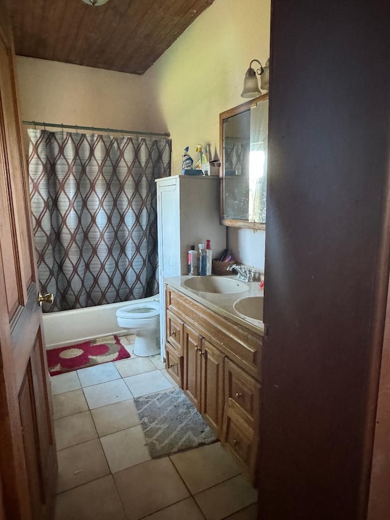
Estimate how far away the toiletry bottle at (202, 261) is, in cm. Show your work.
Opposite edges: (202, 243), (202, 275)
Actual size ≈ 22.8 cm
Size in pixels = 275 − 243 = 32 px
Focal length ≈ 330 px
Depth = focal length × actual size ÷ size in pixels = 330 × 22.8 ÷ 32 = 235.1 cm
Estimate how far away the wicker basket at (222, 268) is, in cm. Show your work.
Opposite edges: (212, 263), (235, 263)
Actual size ≈ 16.7 cm
Size in pixels = 235 − 212 = 23 px
Depth = focal length × actual size ÷ size in pixels = 330 × 16.7 ÷ 23 = 239.6 cm
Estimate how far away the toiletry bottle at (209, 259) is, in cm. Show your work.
Opposite edges: (208, 239), (209, 275)
Actual size ≈ 25.5 cm
Size in pixels = √((209 − 208)² + (275 − 239)²) = 36 px
Depth = focal length × actual size ÷ size in pixels = 330 × 25.5 ÷ 36 = 233.8 cm
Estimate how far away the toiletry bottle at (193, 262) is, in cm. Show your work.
Opposite edges: (192, 245), (193, 275)
Actual size ≈ 21.1 cm
Size in pixels = √((193 − 192)² + (275 − 245)²) = 30 px
Depth = focal length × actual size ÷ size in pixels = 330 × 21.1 ÷ 30 = 232.1 cm
